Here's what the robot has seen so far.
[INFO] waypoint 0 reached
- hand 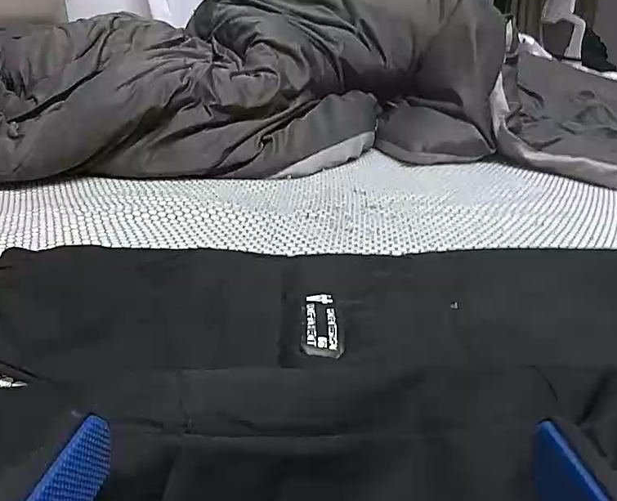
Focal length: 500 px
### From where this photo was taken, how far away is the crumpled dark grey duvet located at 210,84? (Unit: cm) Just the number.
71.0

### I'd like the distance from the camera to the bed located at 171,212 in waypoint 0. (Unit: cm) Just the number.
54.5

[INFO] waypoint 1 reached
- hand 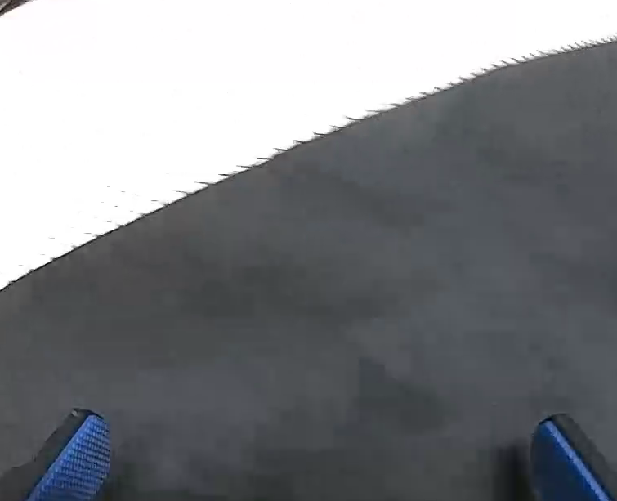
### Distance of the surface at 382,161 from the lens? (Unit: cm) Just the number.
16.3

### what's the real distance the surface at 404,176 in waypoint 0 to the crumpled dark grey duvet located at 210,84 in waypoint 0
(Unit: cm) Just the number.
31.2

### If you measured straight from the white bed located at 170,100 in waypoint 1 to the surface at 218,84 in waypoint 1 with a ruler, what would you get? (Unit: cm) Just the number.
2.8

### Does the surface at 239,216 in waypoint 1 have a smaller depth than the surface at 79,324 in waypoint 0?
Yes.

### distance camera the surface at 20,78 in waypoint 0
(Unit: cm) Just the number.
76.5

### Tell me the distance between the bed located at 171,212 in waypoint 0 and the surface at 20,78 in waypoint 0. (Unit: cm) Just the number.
50.6

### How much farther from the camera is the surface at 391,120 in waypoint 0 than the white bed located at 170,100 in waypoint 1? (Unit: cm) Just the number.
54.1

